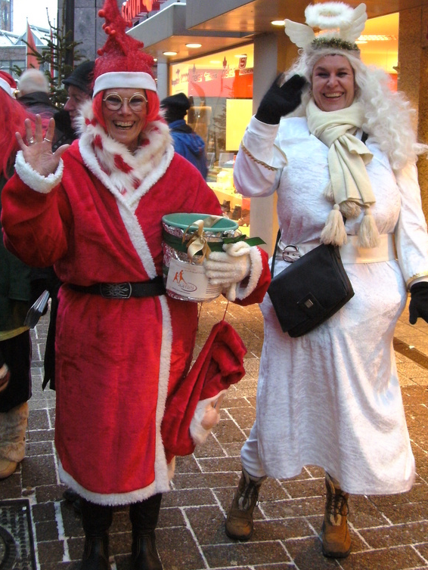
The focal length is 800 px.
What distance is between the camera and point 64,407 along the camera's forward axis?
301 centimetres

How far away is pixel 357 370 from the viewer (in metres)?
3.15

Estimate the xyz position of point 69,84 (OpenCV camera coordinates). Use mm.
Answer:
(-803, -1118, 4428)

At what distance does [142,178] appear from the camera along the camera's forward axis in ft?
9.82

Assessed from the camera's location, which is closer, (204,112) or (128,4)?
(204,112)

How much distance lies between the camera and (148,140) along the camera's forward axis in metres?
3.04

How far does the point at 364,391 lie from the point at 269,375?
1.29 feet

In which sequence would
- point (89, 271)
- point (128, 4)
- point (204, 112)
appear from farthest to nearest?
point (128, 4)
point (204, 112)
point (89, 271)

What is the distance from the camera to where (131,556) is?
3.26 m

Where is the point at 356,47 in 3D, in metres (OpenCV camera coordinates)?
(0.59, -0.99, 3.30)

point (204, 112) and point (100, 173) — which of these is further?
point (204, 112)

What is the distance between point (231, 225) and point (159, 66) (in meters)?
15.8

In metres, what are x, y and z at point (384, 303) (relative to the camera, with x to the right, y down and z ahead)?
(0.68, 0.07, 3.19)

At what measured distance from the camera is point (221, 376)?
10.4 feet

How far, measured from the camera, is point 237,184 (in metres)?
3.40

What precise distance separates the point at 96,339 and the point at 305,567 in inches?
50.5

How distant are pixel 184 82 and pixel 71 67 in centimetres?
590

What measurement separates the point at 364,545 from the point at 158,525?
0.90 meters

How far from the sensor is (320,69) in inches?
129

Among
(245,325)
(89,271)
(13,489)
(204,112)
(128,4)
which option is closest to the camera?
(89,271)

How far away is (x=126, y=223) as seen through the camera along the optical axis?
9.54ft

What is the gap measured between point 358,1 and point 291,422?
495 cm
